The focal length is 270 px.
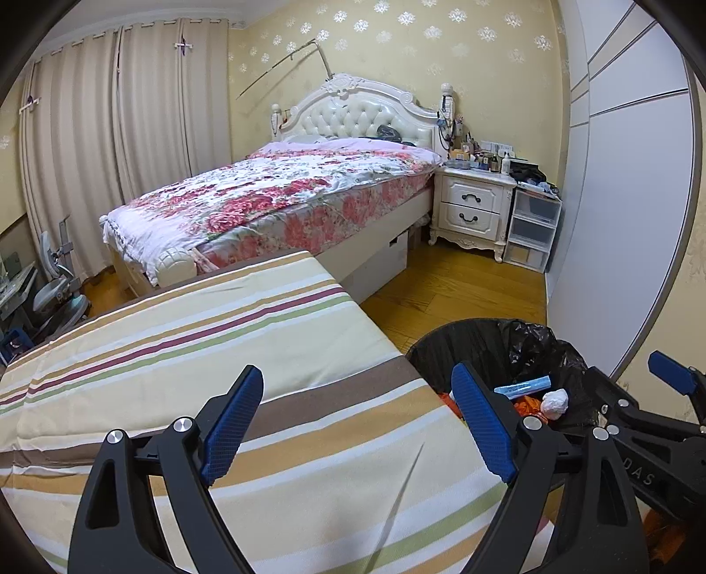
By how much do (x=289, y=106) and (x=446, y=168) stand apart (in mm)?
1879

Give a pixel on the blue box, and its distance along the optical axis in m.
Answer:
[523,387], 0.322 m

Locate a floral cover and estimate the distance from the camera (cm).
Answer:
(283,194), 75.6 cm

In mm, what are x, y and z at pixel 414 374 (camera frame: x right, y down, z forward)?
(48, 64, 214)

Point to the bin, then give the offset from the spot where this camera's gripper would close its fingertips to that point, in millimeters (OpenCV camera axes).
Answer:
(468, 340), offset (160, 28, 231)

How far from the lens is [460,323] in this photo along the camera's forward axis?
14.57 inches

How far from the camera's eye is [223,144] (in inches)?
97.95

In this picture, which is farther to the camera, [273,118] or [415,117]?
[273,118]

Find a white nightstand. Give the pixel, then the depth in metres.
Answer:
(472, 208), 1.547 metres

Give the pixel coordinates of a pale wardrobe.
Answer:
(618, 199)

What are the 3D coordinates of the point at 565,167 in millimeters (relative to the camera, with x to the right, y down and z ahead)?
(1440, -894, 1295)

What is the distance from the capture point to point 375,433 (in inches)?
6.83

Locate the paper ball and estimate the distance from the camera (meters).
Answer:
(554, 402), 0.265 meters

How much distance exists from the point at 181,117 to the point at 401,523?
3236 mm

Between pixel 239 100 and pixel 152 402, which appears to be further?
pixel 239 100

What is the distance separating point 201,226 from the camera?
559 millimetres

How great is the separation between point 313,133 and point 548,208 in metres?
2.104

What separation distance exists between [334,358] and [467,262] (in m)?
1.609

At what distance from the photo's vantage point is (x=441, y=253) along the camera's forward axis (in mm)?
1748

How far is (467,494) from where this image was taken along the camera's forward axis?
5.02 inches

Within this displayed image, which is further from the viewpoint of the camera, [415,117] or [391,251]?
[415,117]

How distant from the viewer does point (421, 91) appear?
163.2 centimetres

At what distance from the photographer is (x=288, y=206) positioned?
0.731 metres
